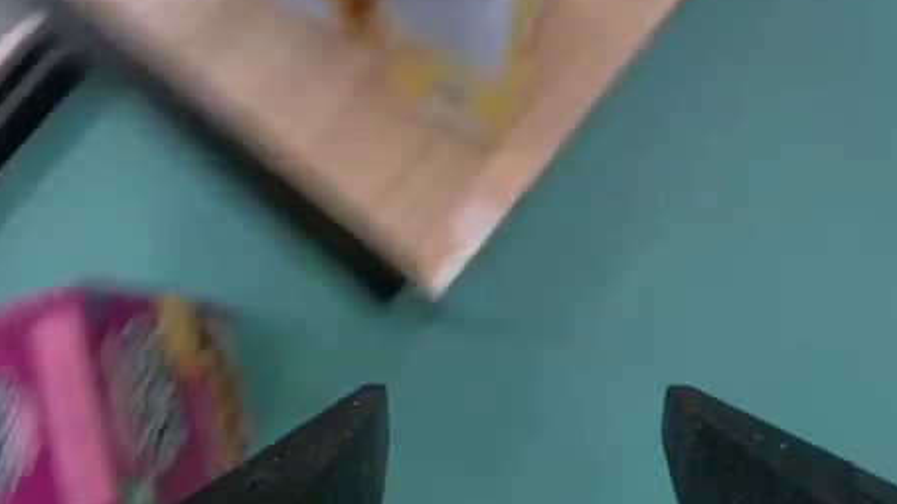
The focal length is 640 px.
Give the two-axis move, ignoring depth, that centers the gripper on the pink Raisin Bran box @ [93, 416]. (Unit: inches) Format: JSON Count left and down as positive.
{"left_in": 4.4, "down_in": 1.3}
Along the gripper's forward direction, how far do the fingertips have left to the pink Raisin Bran box in inches? Format: JSON
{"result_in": 2.2}
